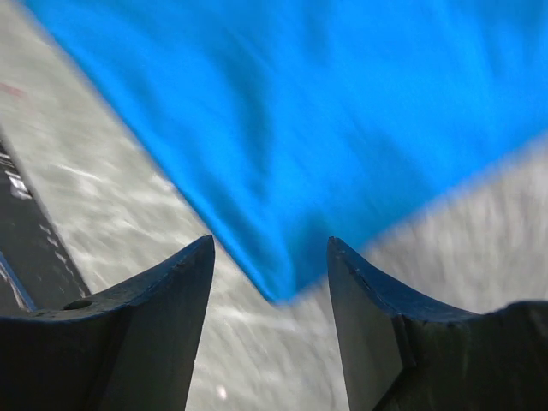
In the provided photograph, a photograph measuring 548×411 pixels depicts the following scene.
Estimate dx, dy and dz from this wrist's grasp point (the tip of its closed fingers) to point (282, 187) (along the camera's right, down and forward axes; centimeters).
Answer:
(0.7, -2.8, 4.3)

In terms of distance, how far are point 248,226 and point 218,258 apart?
4.3cm

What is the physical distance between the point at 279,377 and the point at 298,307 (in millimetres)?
66

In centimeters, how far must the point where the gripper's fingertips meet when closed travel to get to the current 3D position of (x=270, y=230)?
5.1

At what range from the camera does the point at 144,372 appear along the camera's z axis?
0.077 metres

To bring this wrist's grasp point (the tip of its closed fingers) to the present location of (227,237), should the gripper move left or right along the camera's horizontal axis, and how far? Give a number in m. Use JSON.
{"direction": "left", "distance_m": 0.027}

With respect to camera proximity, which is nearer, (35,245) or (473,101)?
(473,101)

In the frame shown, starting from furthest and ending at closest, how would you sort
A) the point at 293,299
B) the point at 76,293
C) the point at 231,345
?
the point at 76,293
the point at 231,345
the point at 293,299

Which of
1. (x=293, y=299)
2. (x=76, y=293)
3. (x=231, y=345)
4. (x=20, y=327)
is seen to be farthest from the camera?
(x=76, y=293)

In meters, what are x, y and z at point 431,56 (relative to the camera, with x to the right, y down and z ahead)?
(0.071, -0.069, 0.157)

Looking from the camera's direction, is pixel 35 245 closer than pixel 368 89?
No

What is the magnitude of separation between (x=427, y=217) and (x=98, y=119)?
0.210m

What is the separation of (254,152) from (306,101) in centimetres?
4.0

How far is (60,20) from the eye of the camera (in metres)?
0.192

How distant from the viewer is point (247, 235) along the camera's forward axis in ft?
0.662

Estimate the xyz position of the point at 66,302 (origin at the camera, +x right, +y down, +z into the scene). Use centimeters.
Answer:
(-17.9, 8.3, 27.9)

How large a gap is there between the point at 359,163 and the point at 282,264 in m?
0.075

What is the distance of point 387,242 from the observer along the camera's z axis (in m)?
0.196

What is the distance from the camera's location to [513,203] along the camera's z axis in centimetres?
17.3

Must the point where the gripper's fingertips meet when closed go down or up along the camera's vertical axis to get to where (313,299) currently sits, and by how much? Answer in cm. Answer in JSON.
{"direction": "down", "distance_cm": 4.4}

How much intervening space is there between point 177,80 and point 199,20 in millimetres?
33

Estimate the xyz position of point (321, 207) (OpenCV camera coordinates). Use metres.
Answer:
(0.023, 0.002, 0.192)

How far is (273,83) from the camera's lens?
0.177 metres

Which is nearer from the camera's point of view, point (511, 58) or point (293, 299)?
point (511, 58)

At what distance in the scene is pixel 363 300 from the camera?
84 mm

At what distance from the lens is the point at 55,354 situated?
0.168 feet

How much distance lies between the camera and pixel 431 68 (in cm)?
15.9
